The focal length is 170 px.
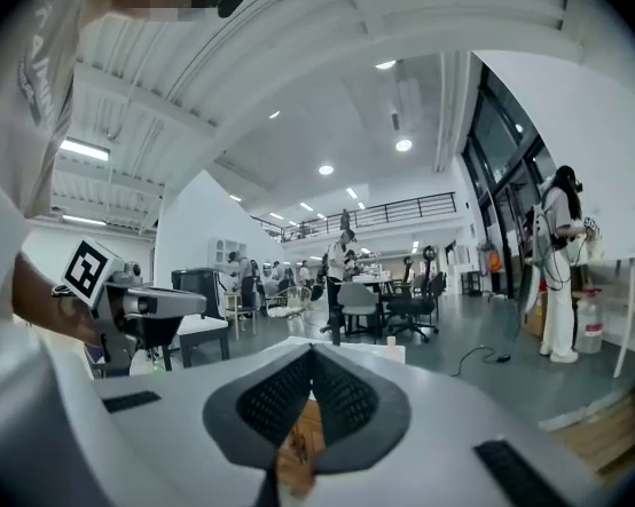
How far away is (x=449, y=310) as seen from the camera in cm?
295.6

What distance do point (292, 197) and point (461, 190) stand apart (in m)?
7.00

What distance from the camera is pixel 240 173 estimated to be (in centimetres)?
661.3

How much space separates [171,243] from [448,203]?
25.584 feet

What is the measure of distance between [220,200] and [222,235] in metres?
0.93

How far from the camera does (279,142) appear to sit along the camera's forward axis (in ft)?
17.24

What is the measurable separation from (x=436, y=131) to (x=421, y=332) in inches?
236.04

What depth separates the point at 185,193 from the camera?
10.003 feet

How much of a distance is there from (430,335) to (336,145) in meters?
6.09

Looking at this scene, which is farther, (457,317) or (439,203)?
(439,203)

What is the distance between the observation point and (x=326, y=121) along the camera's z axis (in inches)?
178.70

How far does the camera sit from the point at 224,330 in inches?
49.29

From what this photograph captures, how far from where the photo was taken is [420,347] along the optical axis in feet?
5.26

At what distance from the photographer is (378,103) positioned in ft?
12.45

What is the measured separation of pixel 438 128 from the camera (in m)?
4.11

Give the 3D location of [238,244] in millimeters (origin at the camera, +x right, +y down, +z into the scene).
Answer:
(-2061, -247, 4305)

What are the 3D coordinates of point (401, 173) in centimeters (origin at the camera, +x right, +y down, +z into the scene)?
(343.5, -328.8, 633.3)

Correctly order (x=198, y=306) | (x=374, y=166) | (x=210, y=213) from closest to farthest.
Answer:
1. (x=198, y=306)
2. (x=210, y=213)
3. (x=374, y=166)

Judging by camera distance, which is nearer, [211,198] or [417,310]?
[417,310]

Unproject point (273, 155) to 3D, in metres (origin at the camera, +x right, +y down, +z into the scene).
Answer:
(-1.616, -3.651, 5.808)

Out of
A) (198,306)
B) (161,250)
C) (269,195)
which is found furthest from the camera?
(269,195)

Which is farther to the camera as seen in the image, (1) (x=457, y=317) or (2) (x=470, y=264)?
(2) (x=470, y=264)
